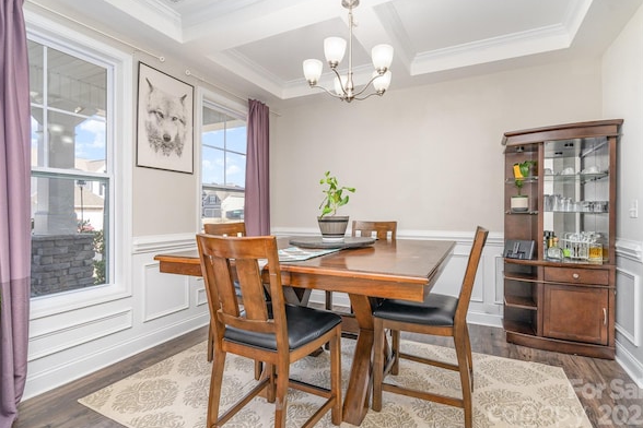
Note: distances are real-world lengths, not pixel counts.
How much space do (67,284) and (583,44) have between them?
4346mm

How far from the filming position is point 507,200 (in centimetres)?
317

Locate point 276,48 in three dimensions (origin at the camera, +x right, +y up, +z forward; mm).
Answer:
(-423, 1559, 3221)

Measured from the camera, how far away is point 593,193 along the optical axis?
2818mm

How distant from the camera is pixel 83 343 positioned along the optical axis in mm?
2418

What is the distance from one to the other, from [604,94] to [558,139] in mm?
760

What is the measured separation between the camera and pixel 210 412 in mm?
1534

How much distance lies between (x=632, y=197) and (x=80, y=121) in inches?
155

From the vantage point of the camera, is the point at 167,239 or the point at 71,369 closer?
the point at 71,369

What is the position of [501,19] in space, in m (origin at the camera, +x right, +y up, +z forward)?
(1.44, 1.56, 2.69)

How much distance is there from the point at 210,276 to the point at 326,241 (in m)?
0.94

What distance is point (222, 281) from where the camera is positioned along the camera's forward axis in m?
1.46

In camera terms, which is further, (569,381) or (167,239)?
(167,239)

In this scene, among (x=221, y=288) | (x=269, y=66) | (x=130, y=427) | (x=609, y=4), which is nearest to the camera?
(x=221, y=288)

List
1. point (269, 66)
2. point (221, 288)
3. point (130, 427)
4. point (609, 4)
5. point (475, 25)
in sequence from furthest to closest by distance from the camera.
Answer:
point (269, 66) → point (475, 25) → point (609, 4) → point (130, 427) → point (221, 288)

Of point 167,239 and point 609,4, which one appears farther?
point 167,239

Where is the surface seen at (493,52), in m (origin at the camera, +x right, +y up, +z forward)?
(1.57, 1.47, 3.06)

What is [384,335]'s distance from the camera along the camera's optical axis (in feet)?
6.20

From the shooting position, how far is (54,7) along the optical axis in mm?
2248

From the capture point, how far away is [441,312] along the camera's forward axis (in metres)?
1.77

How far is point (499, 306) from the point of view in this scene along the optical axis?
3333 mm

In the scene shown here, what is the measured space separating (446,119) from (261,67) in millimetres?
2026

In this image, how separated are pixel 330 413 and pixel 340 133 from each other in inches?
121
